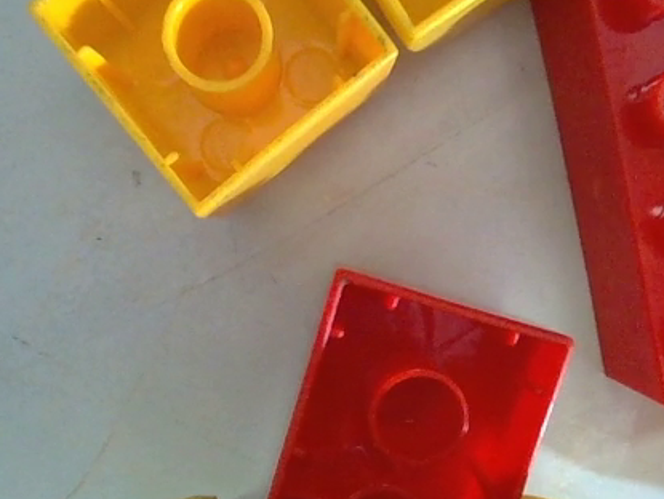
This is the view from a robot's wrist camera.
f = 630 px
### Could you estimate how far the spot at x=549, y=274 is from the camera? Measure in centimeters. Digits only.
10.0

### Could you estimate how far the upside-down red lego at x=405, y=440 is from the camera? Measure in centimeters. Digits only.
7.9

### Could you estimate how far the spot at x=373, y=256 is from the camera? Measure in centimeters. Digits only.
10.0

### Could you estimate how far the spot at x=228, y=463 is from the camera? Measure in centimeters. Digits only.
10.1

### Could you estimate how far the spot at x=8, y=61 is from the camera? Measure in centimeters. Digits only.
9.8

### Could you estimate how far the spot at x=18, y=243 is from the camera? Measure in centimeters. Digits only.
9.9

